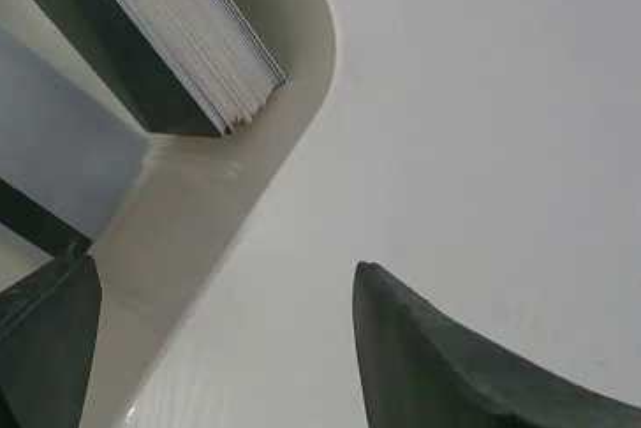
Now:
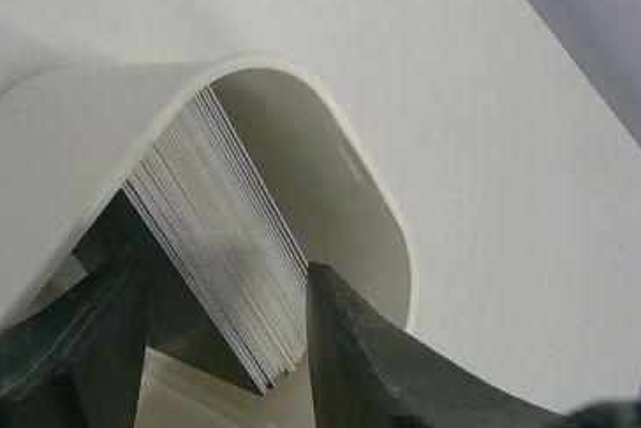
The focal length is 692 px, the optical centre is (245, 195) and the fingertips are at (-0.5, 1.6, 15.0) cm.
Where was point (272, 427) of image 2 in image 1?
[233, 162]
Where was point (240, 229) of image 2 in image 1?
out of view
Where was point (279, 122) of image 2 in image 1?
out of view
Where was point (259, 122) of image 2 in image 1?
out of view
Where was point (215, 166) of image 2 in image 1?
out of view
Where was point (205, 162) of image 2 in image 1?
out of view
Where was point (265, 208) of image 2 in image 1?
out of view
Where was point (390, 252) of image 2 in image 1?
[315, 15]
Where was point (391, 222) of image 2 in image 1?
out of view
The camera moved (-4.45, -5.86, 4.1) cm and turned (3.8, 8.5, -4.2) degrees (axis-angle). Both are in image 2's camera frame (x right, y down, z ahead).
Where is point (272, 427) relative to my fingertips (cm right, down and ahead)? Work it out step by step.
Same point in image 1: (233, 162)
Lens distortion: small
Without the rotation = (233, 162) rotated by (-3.8, -8.5, 4.2) degrees = (130, 203)
Disparity in y = 203 - 427 = -224 px
Pixels from centre = 203 - 195 = 8 px
Depth = (focal length * move down - pixels from centre * move ahead) / disparity = (692 * (-5.86) - 8 * 4.1) / (-224) = (-4055.12 - 32.8) / (-224) = -4087.92 / (-224) = 18.2 cm
Right of the camera = (x - centre x) * depth / focal length = (272 - 245) * 18.2 / 692 = 0.7 cm
Down from the camera = (y - centre y) * depth / focal length = (427 - 195) * 18.2 / 692 = 6.1 cm
From the fingertips = (right, down, depth) - fingertips = (0.7, 6.1, 18.2) - (-0.5, 1.6, 15.0) = (1.2, 4.5, 3.2) cm
Between the fingers? no
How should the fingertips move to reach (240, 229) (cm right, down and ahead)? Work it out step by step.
Same point in image 1: out of view, so can't triangulate
Depth by eye ~ 16.4 cm
Right of the camera = (x - centre x) * depth / focal length = (240 - 245) * 16.4 / 692 = -0.1 cm
Down from the camera = (y - centre y) * depth / focal length = (229 - 195) * 16.4 / 692 = 0.8 cm
From the fingertips = (right, down, depth) - fingertips = (-0.1, 0.8, 16.4) - (-0.5, 1.6, 15.0) = (0.4, -0.8, 1.4) cm
Between the fingers? no
